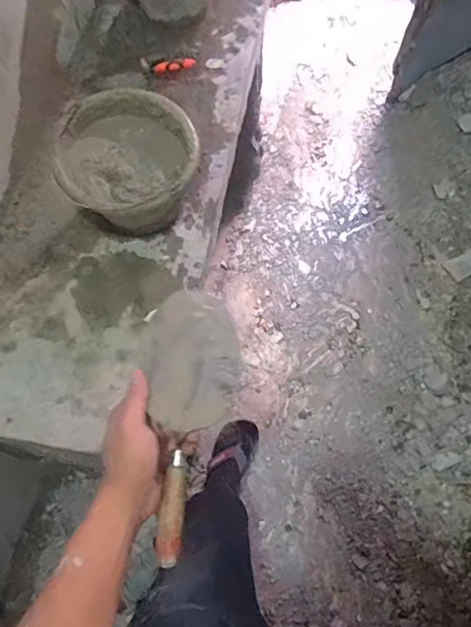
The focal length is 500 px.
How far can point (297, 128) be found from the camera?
179.0cm

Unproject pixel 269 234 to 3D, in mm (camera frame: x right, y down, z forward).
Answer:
(117, -258, 1662)

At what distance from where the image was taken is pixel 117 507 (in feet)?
1.445

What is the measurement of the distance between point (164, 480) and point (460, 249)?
4.592 ft

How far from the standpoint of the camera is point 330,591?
1258 mm

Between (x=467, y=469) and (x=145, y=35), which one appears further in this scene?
(x=467, y=469)

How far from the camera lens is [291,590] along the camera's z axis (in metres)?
1.261

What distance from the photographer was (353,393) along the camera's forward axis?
1439 millimetres

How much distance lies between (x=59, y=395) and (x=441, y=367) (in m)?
1.077

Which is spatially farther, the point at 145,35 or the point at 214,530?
the point at 145,35

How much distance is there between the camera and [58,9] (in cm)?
110.2

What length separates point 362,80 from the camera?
6.083 feet

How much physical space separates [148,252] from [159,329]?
0.488 metres

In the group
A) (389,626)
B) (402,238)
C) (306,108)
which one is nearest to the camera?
(389,626)

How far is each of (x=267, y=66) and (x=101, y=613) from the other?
77.87 inches

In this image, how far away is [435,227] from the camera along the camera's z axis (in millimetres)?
1637

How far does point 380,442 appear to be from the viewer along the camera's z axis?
4.519 feet

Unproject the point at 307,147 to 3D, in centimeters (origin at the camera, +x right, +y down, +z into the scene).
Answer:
(25.3, -58.0, 176.7)

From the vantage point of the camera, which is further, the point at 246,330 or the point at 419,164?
the point at 419,164

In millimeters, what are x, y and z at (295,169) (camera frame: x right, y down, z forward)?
(210, -495, 1738)

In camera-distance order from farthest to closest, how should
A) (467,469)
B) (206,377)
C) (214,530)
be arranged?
1. (467,469)
2. (214,530)
3. (206,377)

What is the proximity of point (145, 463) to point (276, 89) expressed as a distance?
1.714 metres

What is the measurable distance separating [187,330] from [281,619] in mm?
1037
